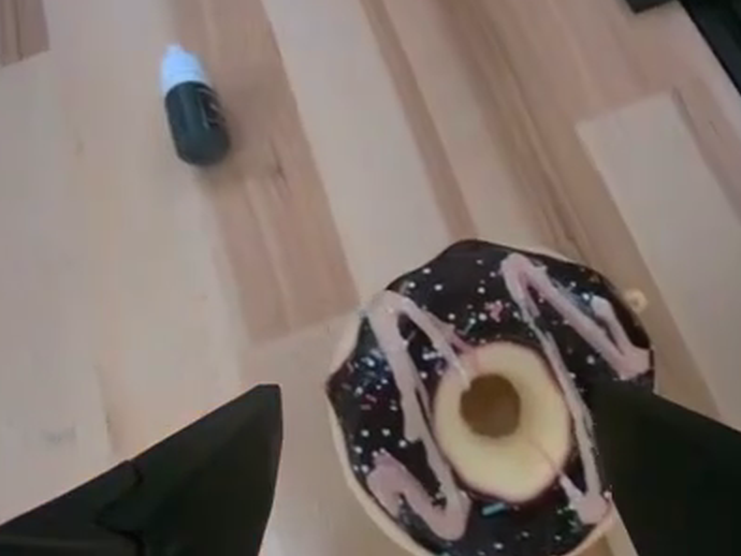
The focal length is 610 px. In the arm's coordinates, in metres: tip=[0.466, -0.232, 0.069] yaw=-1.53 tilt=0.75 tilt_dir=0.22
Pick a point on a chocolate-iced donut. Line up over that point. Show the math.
Chocolate-iced donut: pixel (485, 410)
Going straight down, the gripper lands at: (458, 439)
Gap right in the picture ≈ 0.006 m
Gap up in the picture ≈ 0.007 m
Picture right, in the arm's axes = (cos(yaw), sin(yaw)) = (cos(-1.53), sin(-1.53)) = (0.041, -0.999)
Picture up, in the arm's axes = (-sin(yaw), cos(yaw)) = (0.999, 0.041)
Move = gap right × picture right + gap up × picture up = 0.006 × (0.041, -0.999) + 0.007 × (0.999, 0.041) = (0.007, -0.006) m
New position = tip + move = (0.466, -0.232) + (0.007, -0.006) = (0.473, -0.238) m
Length of the move = √(0.007² + (-0.006)²) = 0.009 m
Lined up before moving (within 0.02 m)? 0.009 < 0.02, so yes
